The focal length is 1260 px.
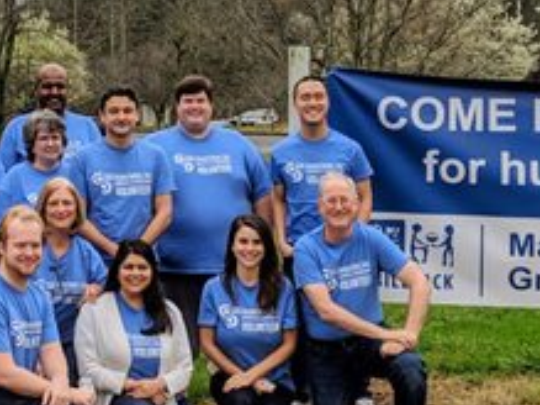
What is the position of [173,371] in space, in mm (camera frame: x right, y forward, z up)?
(-443, 5871, -778)

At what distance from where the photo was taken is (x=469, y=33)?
28368 mm

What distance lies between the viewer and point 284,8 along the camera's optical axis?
22.9 m

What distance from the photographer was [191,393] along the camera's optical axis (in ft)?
25.4

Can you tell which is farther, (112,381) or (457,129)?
(457,129)

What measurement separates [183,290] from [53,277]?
79 cm

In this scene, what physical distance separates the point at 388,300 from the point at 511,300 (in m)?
0.75

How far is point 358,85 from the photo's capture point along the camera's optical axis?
752 cm

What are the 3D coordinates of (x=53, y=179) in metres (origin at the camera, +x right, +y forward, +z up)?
(-1.05, 6.15, 0.11)

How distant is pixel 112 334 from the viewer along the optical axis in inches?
227

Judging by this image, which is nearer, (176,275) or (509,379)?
(176,275)

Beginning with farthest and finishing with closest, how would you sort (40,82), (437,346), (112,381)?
1. (437,346)
2. (40,82)
3. (112,381)

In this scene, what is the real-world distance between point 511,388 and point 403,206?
4.25 feet

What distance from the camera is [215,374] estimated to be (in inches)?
244

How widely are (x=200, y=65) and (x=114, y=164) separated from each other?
2408 centimetres

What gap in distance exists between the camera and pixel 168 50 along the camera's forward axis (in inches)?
1273

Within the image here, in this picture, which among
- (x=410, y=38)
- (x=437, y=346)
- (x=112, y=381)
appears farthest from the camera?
(x=410, y=38)

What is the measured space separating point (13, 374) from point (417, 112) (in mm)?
3171

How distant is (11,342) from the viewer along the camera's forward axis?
5408mm

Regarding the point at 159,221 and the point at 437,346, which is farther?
the point at 437,346

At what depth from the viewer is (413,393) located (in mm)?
5826

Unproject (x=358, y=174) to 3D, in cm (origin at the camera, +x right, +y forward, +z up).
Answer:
(47, 662, 15)

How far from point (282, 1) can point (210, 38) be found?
5094 mm
